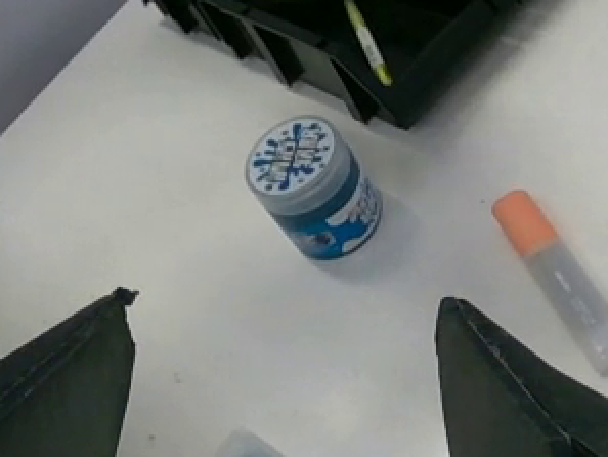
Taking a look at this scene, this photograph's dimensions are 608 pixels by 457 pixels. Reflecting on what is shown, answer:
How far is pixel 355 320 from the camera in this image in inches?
19.06

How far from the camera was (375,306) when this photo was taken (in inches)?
19.05

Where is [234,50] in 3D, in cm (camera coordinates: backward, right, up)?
(-69.1, -6.0, 15.4)

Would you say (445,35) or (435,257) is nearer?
(435,257)

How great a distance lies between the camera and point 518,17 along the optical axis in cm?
56.9

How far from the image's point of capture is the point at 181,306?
0.554 m

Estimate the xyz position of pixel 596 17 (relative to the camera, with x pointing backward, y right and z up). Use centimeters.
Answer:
(-53.6, 19.8, 14.3)

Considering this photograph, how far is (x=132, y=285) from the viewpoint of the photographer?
59.0 centimetres

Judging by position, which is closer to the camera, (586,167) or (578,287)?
(578,287)

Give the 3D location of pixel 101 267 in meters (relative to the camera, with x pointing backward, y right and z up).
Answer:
(-0.615, -0.154, -0.029)

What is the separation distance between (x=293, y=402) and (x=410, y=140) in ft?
0.639

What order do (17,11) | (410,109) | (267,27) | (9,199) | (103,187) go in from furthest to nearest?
(17,11), (9,199), (103,187), (267,27), (410,109)

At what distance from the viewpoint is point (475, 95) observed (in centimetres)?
54.5

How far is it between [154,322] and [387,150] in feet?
0.655

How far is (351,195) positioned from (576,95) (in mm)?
160

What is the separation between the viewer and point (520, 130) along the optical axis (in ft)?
1.677

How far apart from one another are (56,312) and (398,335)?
0.923 feet

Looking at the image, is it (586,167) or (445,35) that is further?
(445,35)

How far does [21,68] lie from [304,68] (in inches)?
14.53

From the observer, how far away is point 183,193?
62.3cm

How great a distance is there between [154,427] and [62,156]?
31.5cm

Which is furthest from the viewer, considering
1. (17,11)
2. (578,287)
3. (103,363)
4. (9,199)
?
(17,11)

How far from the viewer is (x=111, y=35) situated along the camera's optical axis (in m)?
0.809
